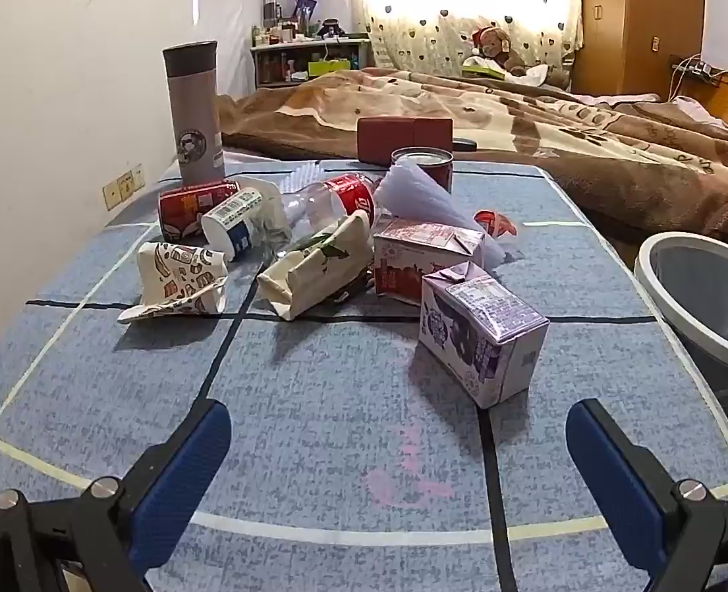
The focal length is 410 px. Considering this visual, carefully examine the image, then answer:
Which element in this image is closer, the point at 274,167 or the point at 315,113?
the point at 274,167

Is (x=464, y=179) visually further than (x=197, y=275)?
Yes

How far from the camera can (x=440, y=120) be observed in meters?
0.513

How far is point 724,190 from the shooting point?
2.064 feet

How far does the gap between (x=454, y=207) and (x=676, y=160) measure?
1003 millimetres

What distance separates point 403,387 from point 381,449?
0.044 m

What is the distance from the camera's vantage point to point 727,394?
22.6 centimetres

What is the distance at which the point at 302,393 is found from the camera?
22.5cm

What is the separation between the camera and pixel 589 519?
147mm

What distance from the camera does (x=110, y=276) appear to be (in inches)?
13.21

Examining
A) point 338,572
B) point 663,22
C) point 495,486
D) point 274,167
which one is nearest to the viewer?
point 338,572

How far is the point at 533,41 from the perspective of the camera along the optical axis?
2.166m

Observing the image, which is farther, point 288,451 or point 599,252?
point 599,252

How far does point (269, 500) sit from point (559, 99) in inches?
72.94

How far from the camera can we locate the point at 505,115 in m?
0.998

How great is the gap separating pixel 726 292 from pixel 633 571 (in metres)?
0.414

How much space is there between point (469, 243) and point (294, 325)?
5.09 inches

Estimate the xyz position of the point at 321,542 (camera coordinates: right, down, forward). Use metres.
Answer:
(-0.020, 0.106, 0.152)

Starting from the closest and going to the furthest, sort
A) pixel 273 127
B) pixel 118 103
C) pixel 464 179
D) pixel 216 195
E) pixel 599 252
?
1. pixel 599 252
2. pixel 216 195
3. pixel 464 179
4. pixel 273 127
5. pixel 118 103

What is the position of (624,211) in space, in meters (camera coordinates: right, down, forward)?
(0.497, -0.160, 0.651)

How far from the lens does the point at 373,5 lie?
2.167 m

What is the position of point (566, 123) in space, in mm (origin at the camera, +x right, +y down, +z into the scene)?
(615, -530, 1052)

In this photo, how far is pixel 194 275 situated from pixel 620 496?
289 millimetres
